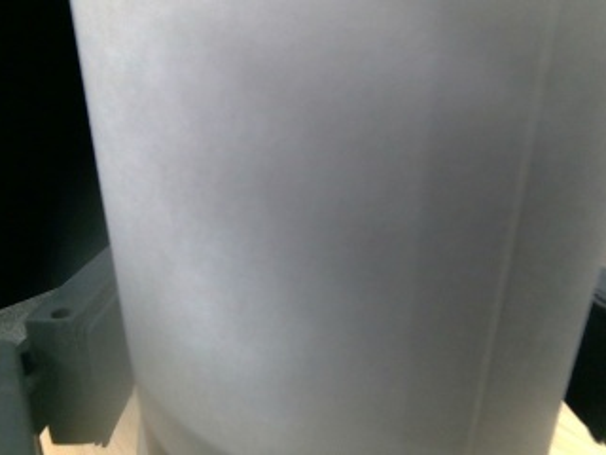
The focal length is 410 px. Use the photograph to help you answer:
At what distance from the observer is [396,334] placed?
1.93 inches

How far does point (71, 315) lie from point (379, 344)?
0.048m

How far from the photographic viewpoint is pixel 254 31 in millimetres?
40

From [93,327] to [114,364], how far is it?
0.010 m

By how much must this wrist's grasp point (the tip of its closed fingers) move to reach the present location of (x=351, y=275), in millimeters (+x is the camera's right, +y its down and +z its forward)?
(-1, -3, -66)

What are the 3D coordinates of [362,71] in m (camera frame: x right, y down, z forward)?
(0.006, -0.015, 0.039)

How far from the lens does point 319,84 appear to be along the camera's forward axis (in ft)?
0.131

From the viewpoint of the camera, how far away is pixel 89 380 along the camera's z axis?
0.065m

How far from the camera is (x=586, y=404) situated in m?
0.073

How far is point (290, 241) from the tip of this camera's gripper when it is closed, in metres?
0.067

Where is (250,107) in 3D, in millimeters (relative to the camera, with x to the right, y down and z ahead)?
(-5, -12, 42)

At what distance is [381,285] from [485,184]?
15 mm

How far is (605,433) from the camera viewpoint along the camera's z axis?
7.0 cm

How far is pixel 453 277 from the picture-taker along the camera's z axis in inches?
1.84

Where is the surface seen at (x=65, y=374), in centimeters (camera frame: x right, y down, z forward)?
(-3.8, 2.3, 6.4)

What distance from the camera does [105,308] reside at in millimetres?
68

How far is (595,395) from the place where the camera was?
0.071 m

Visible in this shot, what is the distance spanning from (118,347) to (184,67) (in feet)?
0.170
